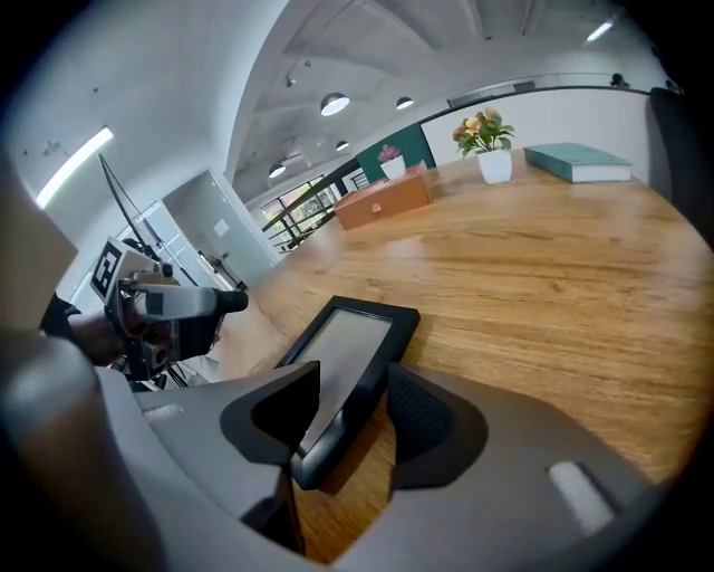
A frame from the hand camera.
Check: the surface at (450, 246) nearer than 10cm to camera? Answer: No
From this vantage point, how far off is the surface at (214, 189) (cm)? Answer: 204.1cm from the camera.
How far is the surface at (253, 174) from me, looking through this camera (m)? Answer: Roughly 3.886m.
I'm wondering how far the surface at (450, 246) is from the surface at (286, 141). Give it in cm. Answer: Around 559.9cm.
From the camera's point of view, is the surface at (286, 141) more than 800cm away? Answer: No
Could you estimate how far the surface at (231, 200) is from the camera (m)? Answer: Roughly 2.219m.
